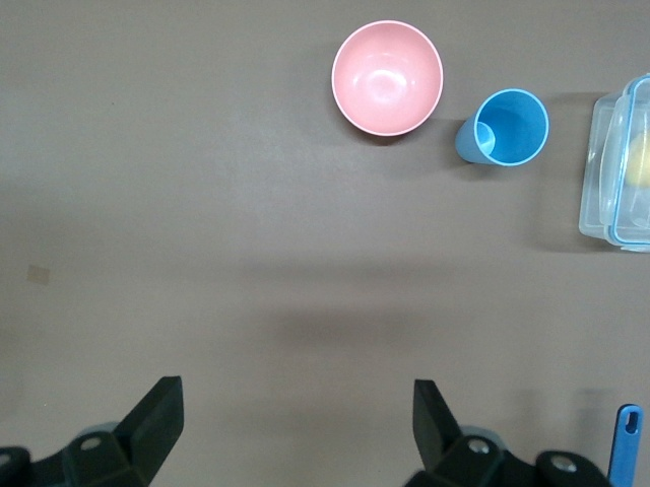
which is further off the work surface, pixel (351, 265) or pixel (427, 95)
pixel (427, 95)
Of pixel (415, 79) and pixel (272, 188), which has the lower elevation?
pixel (272, 188)
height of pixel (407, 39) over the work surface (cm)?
4.0 centimeters
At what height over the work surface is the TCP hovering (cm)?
38.7 centimeters
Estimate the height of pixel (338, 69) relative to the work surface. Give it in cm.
3.6 centimeters
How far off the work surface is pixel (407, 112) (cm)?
2.1 centimeters
